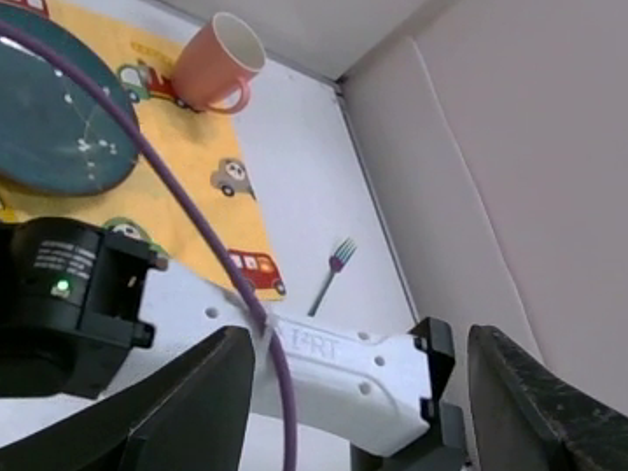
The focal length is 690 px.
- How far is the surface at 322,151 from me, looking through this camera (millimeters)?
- Close to 1070 mm.
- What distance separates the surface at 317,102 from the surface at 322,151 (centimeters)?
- roughly 11.1 cm
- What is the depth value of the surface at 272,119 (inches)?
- About 39.6 in from the camera.
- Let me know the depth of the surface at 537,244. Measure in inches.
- Maybe 38.6 in.
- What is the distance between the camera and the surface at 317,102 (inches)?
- Around 44.8 in.
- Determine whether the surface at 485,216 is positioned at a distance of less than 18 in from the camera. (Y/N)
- N
